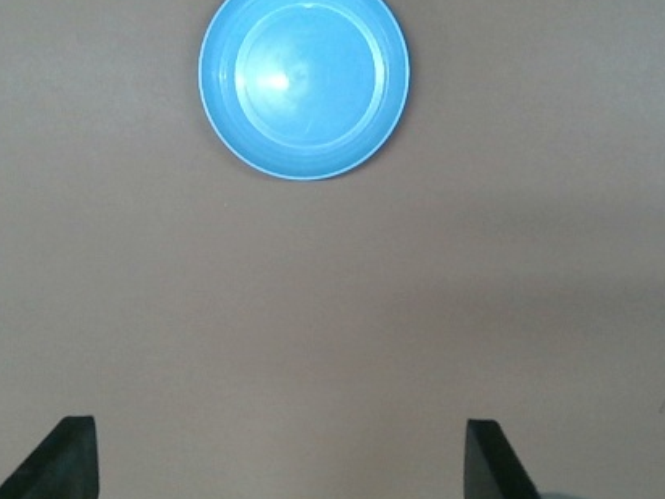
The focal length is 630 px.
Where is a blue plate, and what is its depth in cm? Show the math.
Location: (302, 54)
Endpoints: (199, 71), (409, 71)
Span in the image = 409 − 199 = 210 px
True span ≈ 20.0 cm
Distance = focal length × true span ÷ span in the image = 630 × 20.0 ÷ 210 = 60.0 cm
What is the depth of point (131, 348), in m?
0.659
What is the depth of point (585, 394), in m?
0.648
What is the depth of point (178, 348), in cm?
65.7
